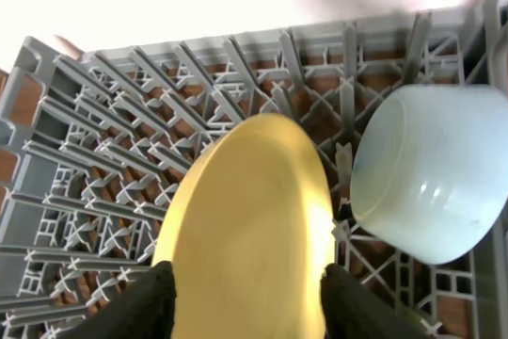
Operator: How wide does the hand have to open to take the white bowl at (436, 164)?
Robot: 0.092 m
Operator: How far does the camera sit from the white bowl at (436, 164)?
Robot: 0.159 m
